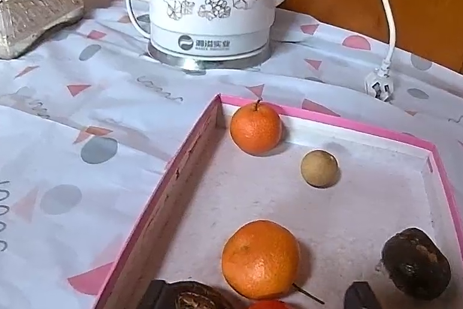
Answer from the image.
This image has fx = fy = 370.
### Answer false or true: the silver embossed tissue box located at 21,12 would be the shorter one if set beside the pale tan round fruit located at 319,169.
False

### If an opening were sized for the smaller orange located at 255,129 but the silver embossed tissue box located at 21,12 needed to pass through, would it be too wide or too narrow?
Too narrow

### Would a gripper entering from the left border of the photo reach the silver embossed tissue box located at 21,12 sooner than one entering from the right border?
Yes

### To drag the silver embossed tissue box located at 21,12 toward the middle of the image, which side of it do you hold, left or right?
Right

